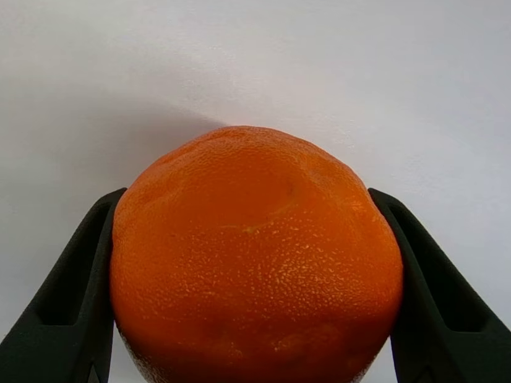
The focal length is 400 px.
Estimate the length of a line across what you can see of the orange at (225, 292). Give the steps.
True span ≈ 6.5 cm
Endpoints: (125, 344), (380, 213)
Apparent span = √((380 - 125)² + (344 - 213)²) = 287 px
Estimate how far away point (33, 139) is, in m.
0.15
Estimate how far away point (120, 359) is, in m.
0.18
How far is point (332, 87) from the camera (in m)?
0.16
